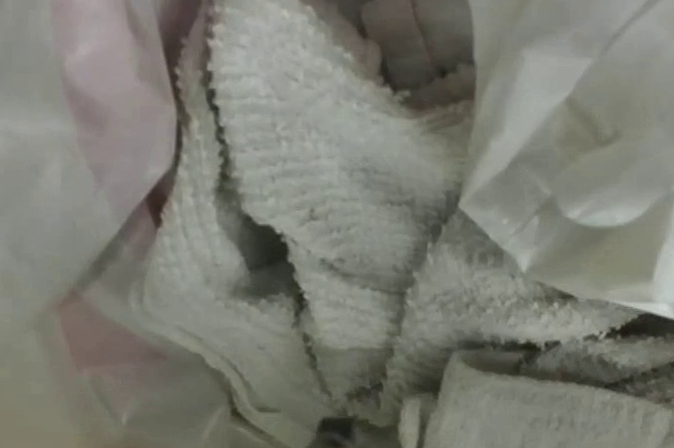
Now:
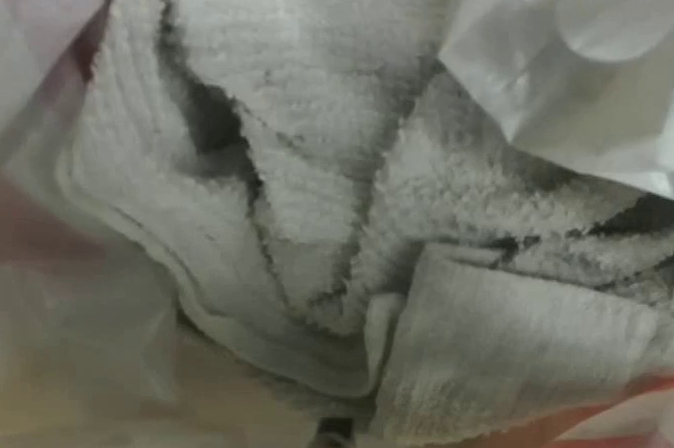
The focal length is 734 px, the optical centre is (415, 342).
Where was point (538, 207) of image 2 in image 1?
[556, 316]
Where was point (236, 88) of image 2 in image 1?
[284, 225]
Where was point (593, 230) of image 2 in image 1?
[609, 334]
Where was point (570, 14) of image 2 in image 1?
[567, 187]
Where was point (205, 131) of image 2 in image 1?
[257, 257]
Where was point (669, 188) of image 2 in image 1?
[671, 311]
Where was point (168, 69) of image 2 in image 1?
[226, 214]
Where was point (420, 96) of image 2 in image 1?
[446, 224]
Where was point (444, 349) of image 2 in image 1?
[472, 444]
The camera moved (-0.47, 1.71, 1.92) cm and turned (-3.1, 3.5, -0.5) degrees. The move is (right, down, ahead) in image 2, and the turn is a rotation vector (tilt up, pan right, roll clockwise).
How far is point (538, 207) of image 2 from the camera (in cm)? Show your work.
Match in image 1: (556, 316)
Lens distortion: small
With the camera's turn undone = (556, 316) rotated by (3.1, -3.5, 0.5) degrees = (511, 278)
Shift in y = 278 - 207 = 71 px
Pixels from centre = 278 - 342 = -64 px
Depth = (focal length * move down - pixels from centre * move ahead) / shift = (734 * 1.71 - (-64) * 1.92) / 71 = (1255.14 - (-122.88)) / 71 = 1378.02 / 71 = 19.4 cm
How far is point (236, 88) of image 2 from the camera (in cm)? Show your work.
Match in image 1: (284, 225)
Lens distortion: small
With the camera's turn undone = (284, 225) rotated by (3.1, -3.5, 0.5) degrees = (237, 181)
Shift in y = 181 - 88 = 93 px
Pixels from centre = 181 - 342 = -161 px
Depth = (focal length * move down - pixels from centre * move ahead) / shift = (734 * 1.71 - (-161) * 1.92) / 93 = (1255.14 - (-309.12)) / 93 = 1564.26 / 93 = 16.8 cm
